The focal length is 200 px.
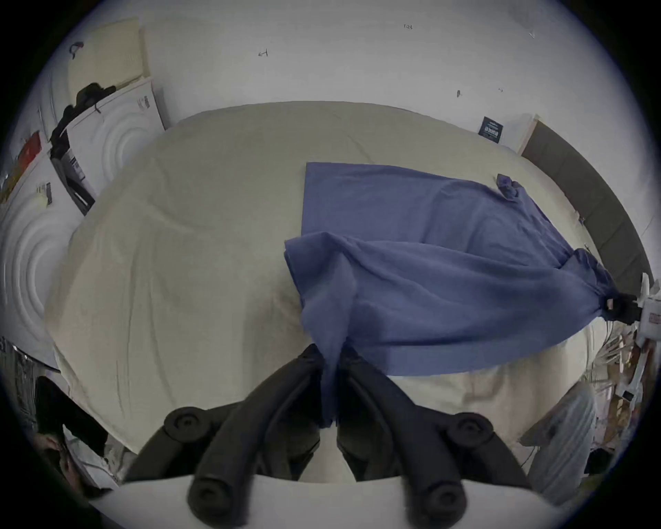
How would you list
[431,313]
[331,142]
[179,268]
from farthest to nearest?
[331,142] > [179,268] > [431,313]

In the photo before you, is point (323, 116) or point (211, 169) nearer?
point (211, 169)

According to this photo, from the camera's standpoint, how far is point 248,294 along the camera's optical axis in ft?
0.586

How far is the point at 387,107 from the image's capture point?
2.245 ft

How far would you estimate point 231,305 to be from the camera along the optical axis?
171 millimetres

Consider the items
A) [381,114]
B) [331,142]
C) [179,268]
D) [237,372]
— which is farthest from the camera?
[381,114]

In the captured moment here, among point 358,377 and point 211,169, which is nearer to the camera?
point 358,377

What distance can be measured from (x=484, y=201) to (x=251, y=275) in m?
0.388

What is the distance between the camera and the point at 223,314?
0.546 feet

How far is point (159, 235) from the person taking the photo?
212 millimetres

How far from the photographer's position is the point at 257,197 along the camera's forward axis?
0.253m

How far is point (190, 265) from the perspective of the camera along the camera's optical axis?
0.626ft

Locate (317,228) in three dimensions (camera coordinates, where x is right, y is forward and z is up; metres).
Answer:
(-0.015, 0.225, 0.043)

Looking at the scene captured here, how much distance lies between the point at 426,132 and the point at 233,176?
0.598 metres

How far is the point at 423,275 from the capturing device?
0.593ft

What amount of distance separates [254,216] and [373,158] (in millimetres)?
246

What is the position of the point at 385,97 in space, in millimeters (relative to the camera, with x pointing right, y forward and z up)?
(263, 696, 821)

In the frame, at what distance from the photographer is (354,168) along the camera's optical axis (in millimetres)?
297

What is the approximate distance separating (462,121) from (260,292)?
1.273m

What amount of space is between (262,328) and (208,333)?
5.6 cm

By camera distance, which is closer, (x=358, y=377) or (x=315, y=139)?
(x=358, y=377)

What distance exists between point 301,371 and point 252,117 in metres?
0.723

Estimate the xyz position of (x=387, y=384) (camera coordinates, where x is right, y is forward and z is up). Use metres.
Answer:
(0.023, 0.067, -0.048)
